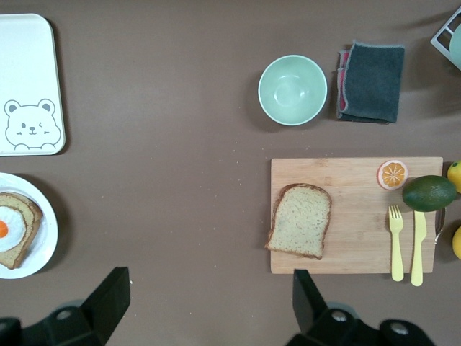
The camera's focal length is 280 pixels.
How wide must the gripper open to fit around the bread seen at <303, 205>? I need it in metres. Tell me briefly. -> Approximately 0.110 metres.
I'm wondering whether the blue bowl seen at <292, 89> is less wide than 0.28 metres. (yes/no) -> Yes.
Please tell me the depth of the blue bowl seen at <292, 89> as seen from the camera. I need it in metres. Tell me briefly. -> Around 0.520 metres.
